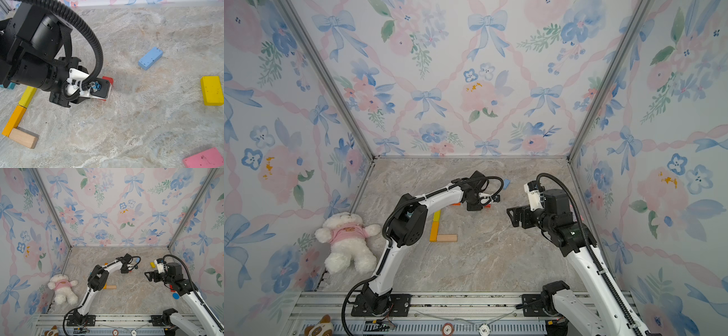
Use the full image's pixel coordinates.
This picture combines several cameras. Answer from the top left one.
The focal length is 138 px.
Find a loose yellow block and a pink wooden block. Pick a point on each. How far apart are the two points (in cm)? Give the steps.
Loose yellow block: pixel (212, 90), depth ≈ 29.7 cm
Pink wooden block: pixel (203, 161), depth ≈ 25.5 cm
Offset across the image ≈ 13.7 cm
Depth offset = 29.7 - 25.5 = 4.2 cm
Distance = √(offset across the image² + depth offset²) = √(13.7² + 4.2²) = 14.3 cm
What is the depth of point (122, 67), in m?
0.397
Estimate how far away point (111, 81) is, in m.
0.376
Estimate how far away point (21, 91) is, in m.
0.466
